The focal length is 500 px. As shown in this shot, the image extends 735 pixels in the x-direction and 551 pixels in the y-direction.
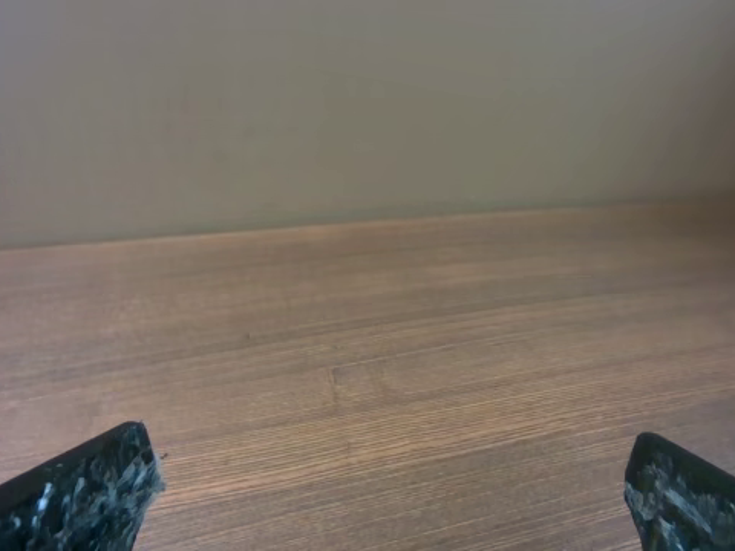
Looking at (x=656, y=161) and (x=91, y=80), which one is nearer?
(x=91, y=80)

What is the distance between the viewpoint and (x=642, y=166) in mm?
724

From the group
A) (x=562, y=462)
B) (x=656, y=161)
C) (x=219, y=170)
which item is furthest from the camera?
(x=656, y=161)

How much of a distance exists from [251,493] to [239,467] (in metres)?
0.021

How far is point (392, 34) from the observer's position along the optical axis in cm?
55.9

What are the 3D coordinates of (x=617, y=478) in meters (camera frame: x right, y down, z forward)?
(0.155, 0.126, 0.296)

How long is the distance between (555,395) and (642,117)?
0.519m

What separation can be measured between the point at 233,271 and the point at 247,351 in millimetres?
139

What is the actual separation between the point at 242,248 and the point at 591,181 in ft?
1.660

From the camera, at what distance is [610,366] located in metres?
0.391

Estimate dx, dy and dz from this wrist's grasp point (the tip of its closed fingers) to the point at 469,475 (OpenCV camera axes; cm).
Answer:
(5.8, 8.9, 20.5)

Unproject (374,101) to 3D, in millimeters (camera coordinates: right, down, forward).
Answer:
(9, -207, 592)

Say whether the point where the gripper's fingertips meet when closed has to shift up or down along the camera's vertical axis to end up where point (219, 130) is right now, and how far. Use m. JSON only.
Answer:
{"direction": "up", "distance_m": 0.197}

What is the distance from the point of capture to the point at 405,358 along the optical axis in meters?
0.400

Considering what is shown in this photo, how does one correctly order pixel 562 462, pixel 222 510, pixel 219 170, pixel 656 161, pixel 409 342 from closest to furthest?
pixel 222 510 < pixel 562 462 < pixel 409 342 < pixel 219 170 < pixel 656 161

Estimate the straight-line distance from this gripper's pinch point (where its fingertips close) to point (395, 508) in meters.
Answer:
0.211

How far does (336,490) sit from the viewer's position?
0.293 m

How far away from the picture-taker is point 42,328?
0.437m

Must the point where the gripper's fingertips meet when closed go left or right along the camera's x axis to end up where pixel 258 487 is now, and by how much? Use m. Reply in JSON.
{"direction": "left", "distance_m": 0.069}

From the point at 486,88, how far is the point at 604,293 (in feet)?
0.970

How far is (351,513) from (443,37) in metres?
0.515

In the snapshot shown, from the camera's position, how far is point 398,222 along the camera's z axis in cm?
64.6

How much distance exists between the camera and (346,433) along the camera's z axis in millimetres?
331

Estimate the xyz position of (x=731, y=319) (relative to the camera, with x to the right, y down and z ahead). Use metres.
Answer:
(0.347, 0.042, 0.450)

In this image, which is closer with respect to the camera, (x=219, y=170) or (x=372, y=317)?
(x=372, y=317)

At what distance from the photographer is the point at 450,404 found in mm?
354

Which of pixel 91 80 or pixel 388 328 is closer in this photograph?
pixel 388 328
